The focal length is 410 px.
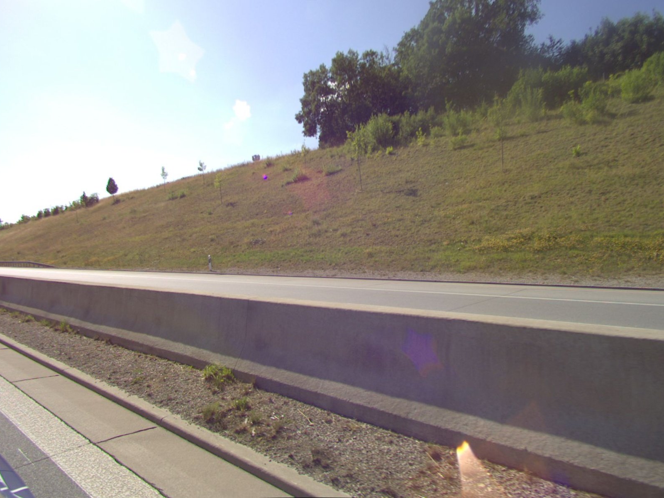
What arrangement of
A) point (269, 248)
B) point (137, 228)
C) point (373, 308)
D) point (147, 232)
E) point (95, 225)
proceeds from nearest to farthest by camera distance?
point (373, 308), point (269, 248), point (147, 232), point (137, 228), point (95, 225)

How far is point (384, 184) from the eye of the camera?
3441 cm

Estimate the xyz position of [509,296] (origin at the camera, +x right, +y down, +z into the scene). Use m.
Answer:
(4.73, 1.22, 11.31)

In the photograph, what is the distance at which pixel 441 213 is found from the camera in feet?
80.1

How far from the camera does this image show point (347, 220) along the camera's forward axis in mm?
28985

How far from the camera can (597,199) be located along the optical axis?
2000cm

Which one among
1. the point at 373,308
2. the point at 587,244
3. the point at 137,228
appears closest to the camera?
the point at 373,308

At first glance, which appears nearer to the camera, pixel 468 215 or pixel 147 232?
pixel 468 215

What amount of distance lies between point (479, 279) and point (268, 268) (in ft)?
44.1

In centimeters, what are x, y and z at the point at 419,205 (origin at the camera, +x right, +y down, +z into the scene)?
(569, -276, 2725)

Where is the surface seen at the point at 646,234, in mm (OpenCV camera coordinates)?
(11893, -548, 16228)

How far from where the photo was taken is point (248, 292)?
1368 cm

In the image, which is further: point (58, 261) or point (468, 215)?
point (58, 261)

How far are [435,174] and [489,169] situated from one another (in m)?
4.25

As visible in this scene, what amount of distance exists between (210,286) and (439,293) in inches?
363

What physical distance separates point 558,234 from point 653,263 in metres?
3.96

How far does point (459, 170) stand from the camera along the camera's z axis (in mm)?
31040

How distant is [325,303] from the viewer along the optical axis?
10.1 metres

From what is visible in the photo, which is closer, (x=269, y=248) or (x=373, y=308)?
(x=373, y=308)

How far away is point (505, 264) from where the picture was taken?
17452 millimetres

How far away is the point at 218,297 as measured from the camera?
12052mm

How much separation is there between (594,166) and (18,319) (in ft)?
87.8

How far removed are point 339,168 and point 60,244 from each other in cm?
4786
